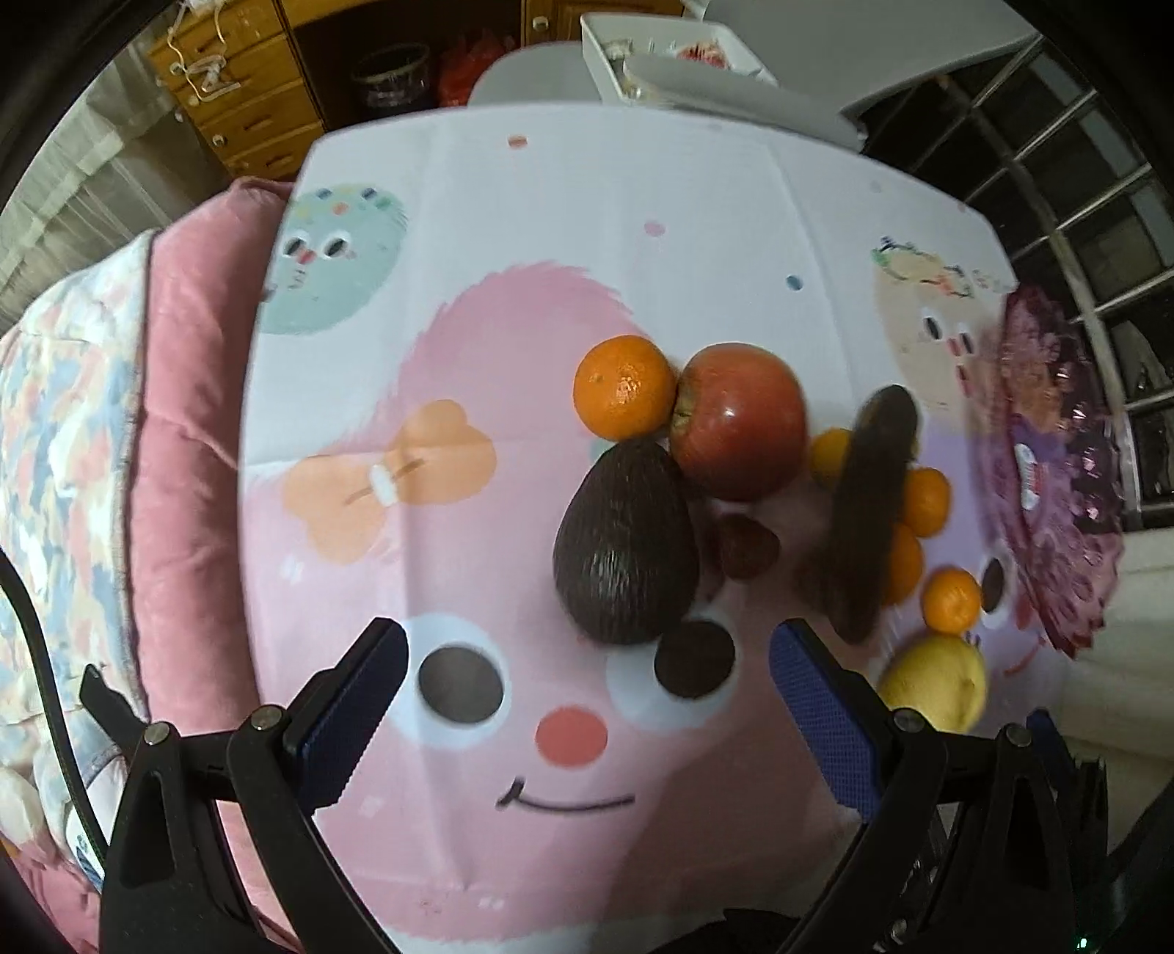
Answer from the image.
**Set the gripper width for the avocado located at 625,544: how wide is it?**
0.053 m

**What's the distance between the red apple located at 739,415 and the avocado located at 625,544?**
0.062 m

